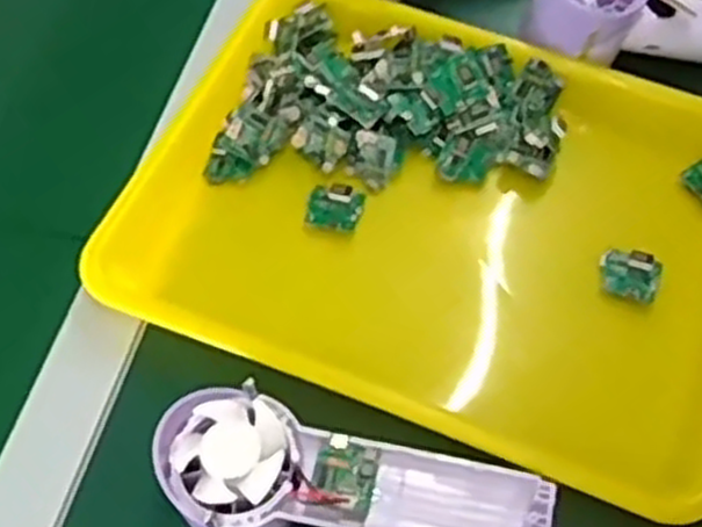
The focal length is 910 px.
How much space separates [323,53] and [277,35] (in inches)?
1.49

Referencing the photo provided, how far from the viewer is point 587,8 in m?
0.517

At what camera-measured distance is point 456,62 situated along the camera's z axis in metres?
0.518

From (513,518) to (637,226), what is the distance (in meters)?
0.198

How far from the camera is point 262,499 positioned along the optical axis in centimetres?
40.4

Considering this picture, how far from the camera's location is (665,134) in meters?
0.525

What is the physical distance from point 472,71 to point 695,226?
0.511 ft

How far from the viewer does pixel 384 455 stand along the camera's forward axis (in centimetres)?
41.5

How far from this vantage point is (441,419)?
1.411ft

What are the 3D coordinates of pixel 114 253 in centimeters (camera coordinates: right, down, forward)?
(-12.3, -0.5, 48.2)

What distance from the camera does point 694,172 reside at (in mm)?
516

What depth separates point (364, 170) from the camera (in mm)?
518

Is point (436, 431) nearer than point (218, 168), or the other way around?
point (436, 431)

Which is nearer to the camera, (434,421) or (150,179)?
(434,421)

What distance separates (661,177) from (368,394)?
22.6 cm

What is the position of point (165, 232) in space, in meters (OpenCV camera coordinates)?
(-0.100, -0.017, 0.499)

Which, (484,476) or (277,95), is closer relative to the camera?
(484,476)

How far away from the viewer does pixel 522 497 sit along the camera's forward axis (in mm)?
404

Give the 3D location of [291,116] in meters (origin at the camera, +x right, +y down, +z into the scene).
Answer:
(-0.033, -0.084, 0.524)

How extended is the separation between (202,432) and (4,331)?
74.3 cm

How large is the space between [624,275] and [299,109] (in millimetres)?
204
